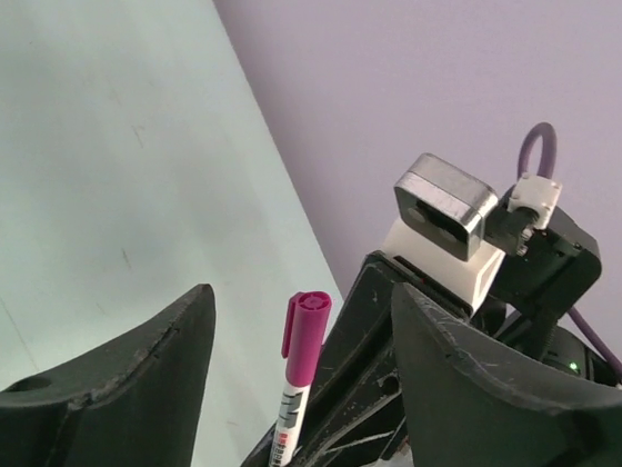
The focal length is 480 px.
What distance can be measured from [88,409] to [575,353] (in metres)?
0.33

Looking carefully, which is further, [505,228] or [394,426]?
[394,426]

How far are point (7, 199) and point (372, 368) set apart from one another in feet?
1.04

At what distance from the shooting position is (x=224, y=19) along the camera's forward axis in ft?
2.54

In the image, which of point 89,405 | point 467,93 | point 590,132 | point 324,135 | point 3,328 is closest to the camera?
point 89,405

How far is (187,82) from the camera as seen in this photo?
0.60 metres

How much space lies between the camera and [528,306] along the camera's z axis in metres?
0.28

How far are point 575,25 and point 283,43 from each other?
396 millimetres

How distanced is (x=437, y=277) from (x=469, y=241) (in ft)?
0.12

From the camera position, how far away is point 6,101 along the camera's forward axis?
1.312 ft

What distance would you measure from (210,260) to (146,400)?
1.464 feet

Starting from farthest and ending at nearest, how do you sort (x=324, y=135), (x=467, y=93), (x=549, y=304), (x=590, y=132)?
1. (x=324, y=135)
2. (x=467, y=93)
3. (x=590, y=132)
4. (x=549, y=304)

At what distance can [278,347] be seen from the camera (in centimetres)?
56.1

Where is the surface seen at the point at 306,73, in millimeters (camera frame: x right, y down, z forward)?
(-8, -241, 725)

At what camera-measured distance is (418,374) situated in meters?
0.11

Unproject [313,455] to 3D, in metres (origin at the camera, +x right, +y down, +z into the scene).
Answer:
(0.001, 0.101, 0.215)

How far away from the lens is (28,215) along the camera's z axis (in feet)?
1.25

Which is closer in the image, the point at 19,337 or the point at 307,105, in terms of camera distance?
the point at 19,337

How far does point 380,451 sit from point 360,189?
504 mm

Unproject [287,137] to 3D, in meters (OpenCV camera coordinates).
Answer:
(-0.038, -0.150, 0.750)

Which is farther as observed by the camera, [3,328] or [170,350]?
[3,328]

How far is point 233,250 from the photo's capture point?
0.56 m

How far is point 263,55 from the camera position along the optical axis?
75.3cm
